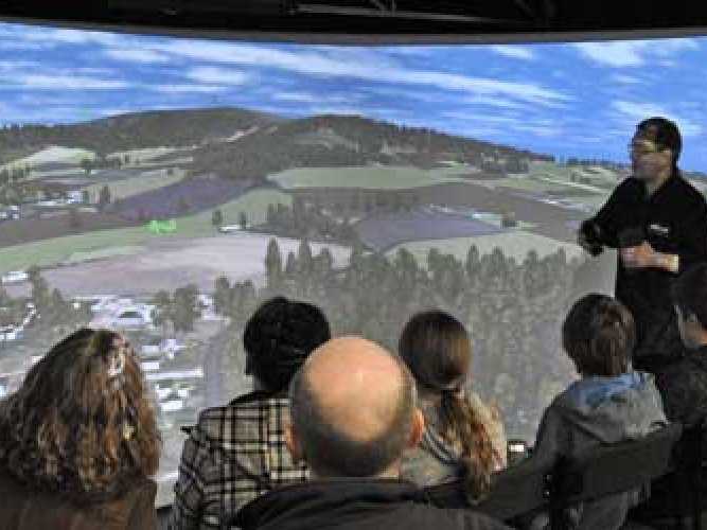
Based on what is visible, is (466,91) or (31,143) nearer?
(31,143)

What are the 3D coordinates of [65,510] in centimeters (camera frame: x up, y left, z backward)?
(-45, 53, -220)

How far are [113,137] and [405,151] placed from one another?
1.48 m

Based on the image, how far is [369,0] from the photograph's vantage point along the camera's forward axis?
5402mm

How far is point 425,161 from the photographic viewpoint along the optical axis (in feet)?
19.5

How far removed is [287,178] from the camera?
18.9 feet

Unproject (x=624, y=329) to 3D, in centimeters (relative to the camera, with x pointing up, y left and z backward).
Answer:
(-19, -80, -349)

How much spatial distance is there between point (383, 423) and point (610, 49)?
4.41m

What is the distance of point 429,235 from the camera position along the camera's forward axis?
6.01 meters

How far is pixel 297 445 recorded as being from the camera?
161 centimetres

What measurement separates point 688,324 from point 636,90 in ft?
7.46

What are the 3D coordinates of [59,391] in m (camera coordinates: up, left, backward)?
(-0.23, 0.54, -2.20)

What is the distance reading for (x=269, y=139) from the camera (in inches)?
221

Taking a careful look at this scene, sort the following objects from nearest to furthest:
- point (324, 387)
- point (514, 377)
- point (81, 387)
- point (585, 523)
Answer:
point (324, 387) < point (81, 387) < point (585, 523) < point (514, 377)

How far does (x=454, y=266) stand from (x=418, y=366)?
9.41 feet

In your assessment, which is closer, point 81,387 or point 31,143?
point 81,387

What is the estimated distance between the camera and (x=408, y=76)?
5.84 metres

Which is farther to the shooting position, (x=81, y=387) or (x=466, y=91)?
(x=466, y=91)

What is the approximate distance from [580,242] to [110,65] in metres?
2.31

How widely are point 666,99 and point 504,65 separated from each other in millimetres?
799

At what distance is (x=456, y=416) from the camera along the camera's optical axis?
10.1 ft

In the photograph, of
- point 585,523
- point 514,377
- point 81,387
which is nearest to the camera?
point 81,387

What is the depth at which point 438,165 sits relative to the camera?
5949 millimetres
